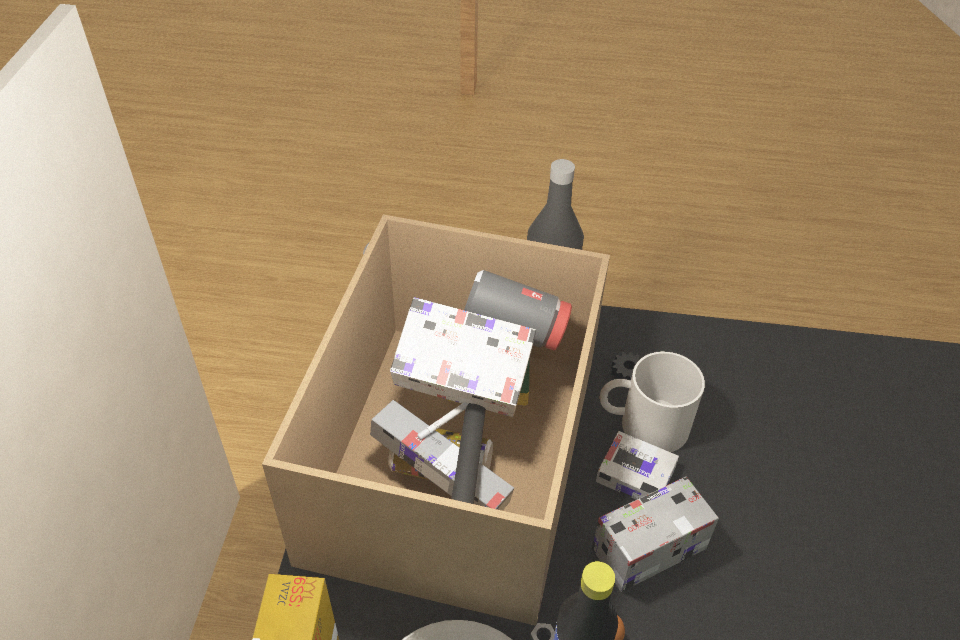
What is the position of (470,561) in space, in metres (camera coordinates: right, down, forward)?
(-0.010, 0.258, 0.966)

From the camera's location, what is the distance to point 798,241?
8.492 ft

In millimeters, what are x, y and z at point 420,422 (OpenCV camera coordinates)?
(-73, 126, 1107)

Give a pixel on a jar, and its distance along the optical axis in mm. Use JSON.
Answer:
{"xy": [520, 307], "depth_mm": 1112}

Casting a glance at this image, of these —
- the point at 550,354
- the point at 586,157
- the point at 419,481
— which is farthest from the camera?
the point at 586,157

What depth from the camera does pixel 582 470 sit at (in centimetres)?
118.4

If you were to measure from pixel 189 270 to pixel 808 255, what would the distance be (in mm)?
1721

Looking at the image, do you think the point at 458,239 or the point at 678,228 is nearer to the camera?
the point at 458,239

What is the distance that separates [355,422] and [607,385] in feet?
1.114

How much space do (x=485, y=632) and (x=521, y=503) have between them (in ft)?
0.595

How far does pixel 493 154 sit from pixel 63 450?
1.859m

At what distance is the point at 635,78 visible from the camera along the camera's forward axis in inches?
123.68

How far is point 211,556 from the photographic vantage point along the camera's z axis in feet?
6.068

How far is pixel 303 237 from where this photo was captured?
2562 mm

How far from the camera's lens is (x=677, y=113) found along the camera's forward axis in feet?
9.857

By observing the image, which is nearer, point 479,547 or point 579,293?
point 479,547

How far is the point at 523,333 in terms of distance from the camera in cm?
108.7

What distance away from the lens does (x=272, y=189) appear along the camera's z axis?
2.702m
